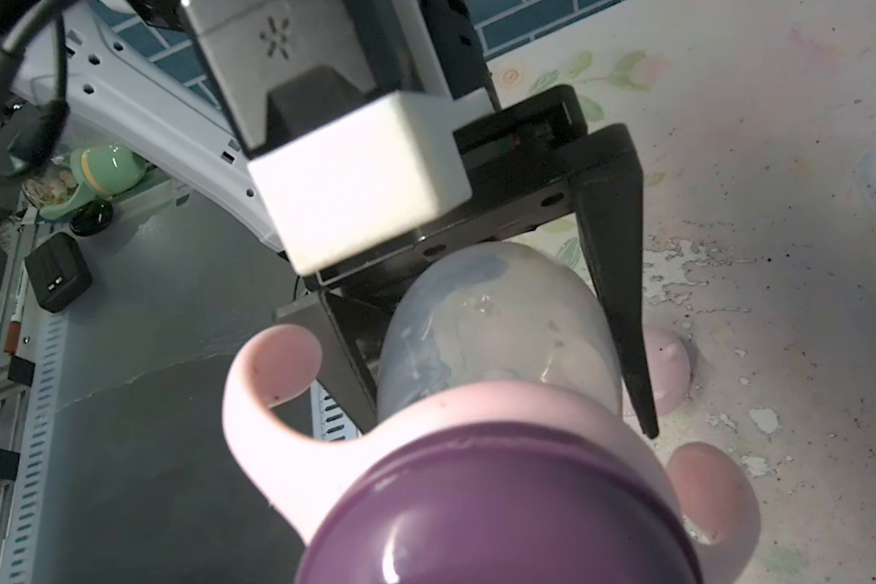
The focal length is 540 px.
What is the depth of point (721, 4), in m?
0.60
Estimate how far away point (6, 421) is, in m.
0.64
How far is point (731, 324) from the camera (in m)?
0.46
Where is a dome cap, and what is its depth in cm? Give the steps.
Pixel: (669, 366)
Edge pixels: (665, 328), (676, 407)
Span in the image = sqrt((676 - 665)^2 + (407 - 328)^2) = 80 px
Actual span ≈ 6.0 cm
Depth = focal length * actual span / span in the image = 540 * 6.0 / 80 = 40.5 cm
